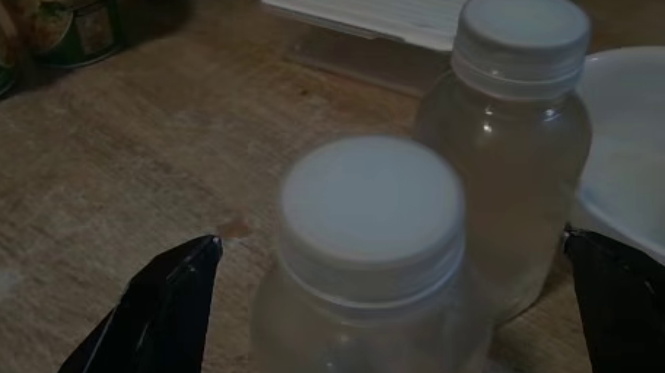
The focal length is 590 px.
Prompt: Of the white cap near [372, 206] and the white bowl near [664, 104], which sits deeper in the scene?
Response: the white bowl

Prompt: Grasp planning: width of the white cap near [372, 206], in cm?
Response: approx. 3.6 cm

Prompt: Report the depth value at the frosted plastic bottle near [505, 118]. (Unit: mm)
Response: approx. 171 mm

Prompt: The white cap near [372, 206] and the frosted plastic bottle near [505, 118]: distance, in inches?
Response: approx. 2.8 in

